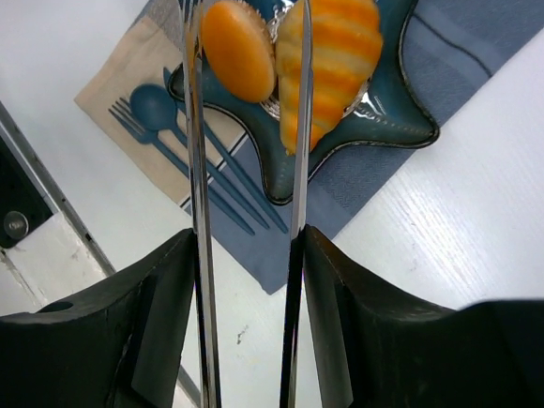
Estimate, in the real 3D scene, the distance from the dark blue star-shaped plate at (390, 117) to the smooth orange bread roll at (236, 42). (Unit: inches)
Approx. 5.3 in.

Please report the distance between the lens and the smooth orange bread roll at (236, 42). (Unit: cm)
Approx. 26.2 cm.

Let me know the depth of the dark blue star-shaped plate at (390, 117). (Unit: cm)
Approx. 29.6 cm.

